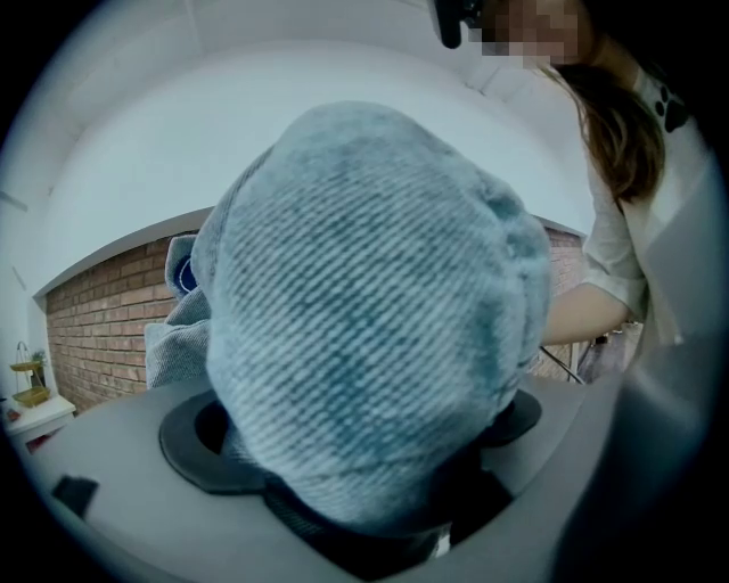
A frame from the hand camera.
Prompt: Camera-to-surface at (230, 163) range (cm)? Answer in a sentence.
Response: From the lens, the surface at (230, 163) is about 34.6 centimeters away.

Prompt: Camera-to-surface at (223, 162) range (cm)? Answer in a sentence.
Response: From the lens, the surface at (223, 162) is about 34.2 centimeters away.

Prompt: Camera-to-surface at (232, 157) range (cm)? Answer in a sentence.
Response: From the lens, the surface at (232, 157) is about 34.9 centimeters away.

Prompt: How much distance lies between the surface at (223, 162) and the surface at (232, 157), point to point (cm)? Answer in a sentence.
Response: As the crow flies, the surface at (223, 162) to the surface at (232, 157) is 2.9 centimeters.

